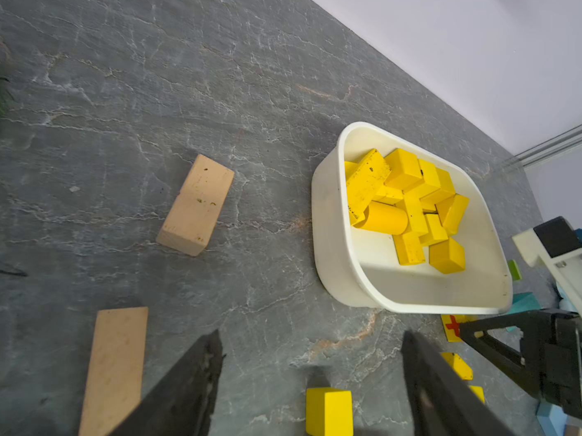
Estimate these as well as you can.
Figure out whether the yellow cube @ (329, 413) lies left or right of the hand. right
teleop check: sideways distance from claw to the white tray @ (323, 228) (meters)? right by 0.016
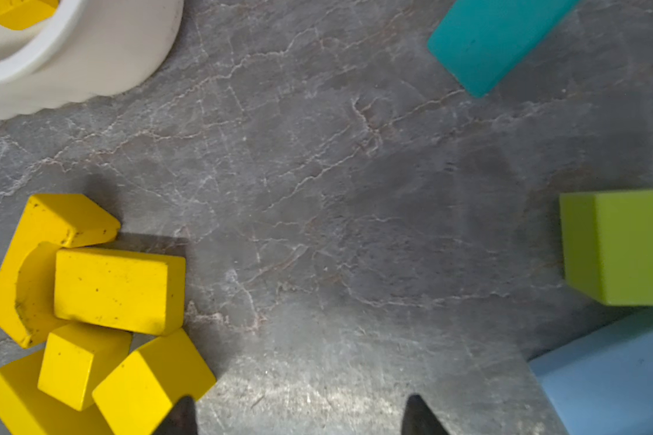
Figure out whether the green cube @ (649, 246) lies left or right of the hand. right
